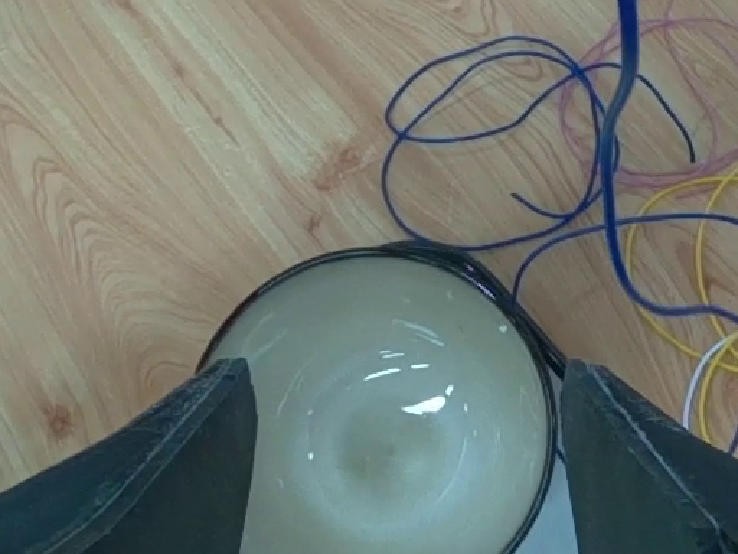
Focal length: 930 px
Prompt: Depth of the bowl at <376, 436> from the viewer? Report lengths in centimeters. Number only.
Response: 37.3

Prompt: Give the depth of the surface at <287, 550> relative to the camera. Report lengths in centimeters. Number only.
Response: 32.6

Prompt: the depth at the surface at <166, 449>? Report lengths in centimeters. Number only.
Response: 10.5

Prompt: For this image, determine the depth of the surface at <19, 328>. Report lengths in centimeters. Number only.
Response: 43.4

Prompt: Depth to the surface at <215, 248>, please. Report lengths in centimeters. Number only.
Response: 43.2

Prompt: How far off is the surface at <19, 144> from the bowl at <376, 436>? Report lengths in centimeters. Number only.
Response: 24.2

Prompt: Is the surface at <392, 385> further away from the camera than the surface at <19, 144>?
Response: nope

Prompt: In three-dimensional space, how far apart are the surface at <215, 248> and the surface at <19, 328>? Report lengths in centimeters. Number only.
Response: 9.7

